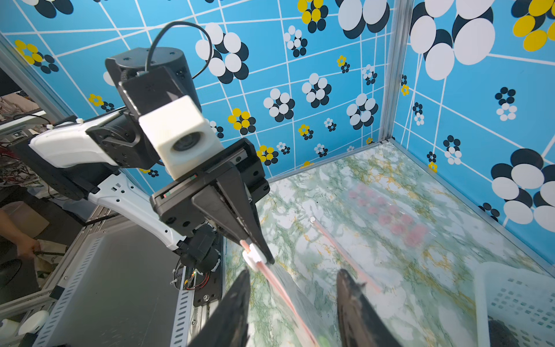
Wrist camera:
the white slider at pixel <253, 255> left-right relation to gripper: left
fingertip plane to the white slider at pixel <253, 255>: 0.04 meters
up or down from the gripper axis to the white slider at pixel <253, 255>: down
